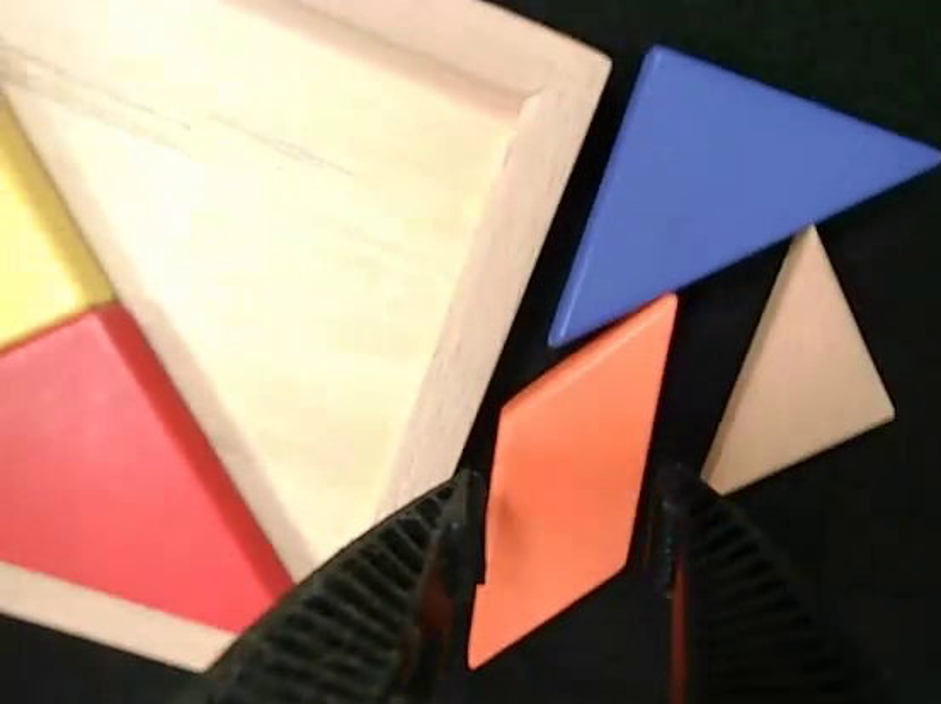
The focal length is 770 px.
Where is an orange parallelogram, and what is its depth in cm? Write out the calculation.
Location: (570, 425)
Opposite edges: (491, 466), (638, 495)
Size in the image = sqrt((638 - 491)^2 + (495 - 466)^2) = 150 px
True size ≈ 2.6 cm
Distance = focal length * true size / size in the image = 770 * 2.6 / 150 = 13.3 cm
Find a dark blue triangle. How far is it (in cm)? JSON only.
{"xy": [715, 170], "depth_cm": 12.0}
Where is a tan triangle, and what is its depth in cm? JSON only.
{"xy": [800, 366], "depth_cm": 12.9}
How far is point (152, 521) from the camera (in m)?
0.13
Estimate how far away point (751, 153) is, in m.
0.12
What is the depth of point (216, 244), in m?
0.13
